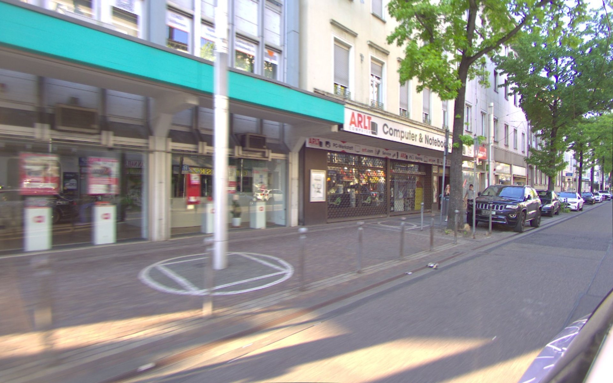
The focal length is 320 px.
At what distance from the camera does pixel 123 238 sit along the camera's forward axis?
8.33m

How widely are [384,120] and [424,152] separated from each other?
650 cm

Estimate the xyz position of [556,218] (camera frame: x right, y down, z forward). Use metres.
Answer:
(13.88, 1.61, 17.33)

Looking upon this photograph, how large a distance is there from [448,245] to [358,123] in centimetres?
469

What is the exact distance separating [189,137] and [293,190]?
3979 millimetres

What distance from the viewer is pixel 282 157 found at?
1119 cm

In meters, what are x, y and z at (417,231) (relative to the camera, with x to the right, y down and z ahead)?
(3.82, 1.41, 10.56)

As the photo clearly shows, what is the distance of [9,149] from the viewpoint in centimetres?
1119

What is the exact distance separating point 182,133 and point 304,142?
435cm

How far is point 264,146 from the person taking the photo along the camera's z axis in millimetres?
10264

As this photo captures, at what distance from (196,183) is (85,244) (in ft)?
30.5

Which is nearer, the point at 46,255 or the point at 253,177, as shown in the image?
the point at 46,255

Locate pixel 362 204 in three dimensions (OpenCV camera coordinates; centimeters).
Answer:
(271, 73, 1419)

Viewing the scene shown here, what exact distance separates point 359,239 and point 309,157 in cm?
395

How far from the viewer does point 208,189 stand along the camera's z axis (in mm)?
11633

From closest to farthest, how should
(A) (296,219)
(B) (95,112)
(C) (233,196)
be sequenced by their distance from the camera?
1. (B) (95,112)
2. (A) (296,219)
3. (C) (233,196)

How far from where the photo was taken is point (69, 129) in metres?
6.80

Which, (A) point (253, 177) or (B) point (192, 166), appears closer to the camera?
(A) point (253, 177)

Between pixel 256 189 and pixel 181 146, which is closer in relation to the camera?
pixel 181 146

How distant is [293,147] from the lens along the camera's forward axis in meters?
11.3

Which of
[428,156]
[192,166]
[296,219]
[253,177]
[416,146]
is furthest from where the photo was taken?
[428,156]

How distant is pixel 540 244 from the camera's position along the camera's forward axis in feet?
28.5

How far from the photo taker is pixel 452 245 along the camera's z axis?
27.9 ft
